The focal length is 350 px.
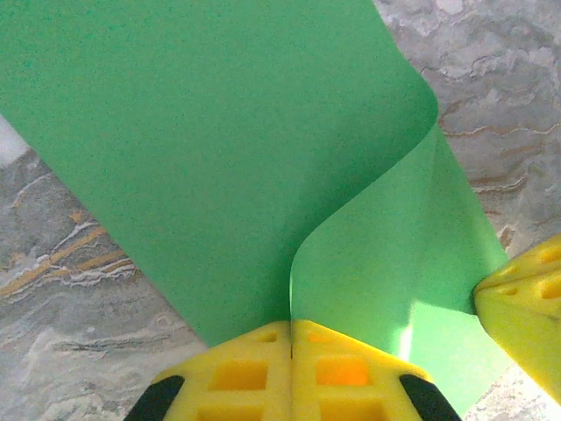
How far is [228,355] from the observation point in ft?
0.233

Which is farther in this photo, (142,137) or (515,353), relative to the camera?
(515,353)

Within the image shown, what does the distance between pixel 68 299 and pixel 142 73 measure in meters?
0.058

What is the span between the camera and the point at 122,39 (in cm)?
8.1

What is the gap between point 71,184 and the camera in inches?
3.21

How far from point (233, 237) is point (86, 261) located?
0.037 metres

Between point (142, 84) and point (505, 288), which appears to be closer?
point (142, 84)

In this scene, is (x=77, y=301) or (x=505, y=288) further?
(x=505, y=288)

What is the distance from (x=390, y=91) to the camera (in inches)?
4.14

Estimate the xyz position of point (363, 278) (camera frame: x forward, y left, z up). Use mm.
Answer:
(105, -24, -21)

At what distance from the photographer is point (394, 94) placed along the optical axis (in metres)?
0.106

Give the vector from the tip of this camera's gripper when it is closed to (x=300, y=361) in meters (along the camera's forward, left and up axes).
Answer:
(-0.025, -0.002, 0.005)

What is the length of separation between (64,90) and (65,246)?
0.037 meters

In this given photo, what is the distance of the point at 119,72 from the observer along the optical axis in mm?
81

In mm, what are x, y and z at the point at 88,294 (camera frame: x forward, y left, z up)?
(85, 49, -21)

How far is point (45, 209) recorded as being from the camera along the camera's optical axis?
80mm

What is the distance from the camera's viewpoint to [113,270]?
3.39 inches

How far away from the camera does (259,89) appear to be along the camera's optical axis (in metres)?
0.093

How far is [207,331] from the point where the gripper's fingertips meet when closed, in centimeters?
2.3

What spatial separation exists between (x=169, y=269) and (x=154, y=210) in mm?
16

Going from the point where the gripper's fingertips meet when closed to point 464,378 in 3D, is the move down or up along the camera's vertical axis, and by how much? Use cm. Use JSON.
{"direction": "down", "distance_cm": 2.6}

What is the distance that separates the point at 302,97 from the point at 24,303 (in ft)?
0.286

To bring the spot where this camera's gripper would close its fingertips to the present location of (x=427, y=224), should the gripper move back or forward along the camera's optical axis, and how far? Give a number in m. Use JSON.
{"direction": "forward", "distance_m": 0.020}

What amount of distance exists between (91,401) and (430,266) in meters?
0.107

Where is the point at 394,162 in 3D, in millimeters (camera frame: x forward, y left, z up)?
(108, -34, 15)
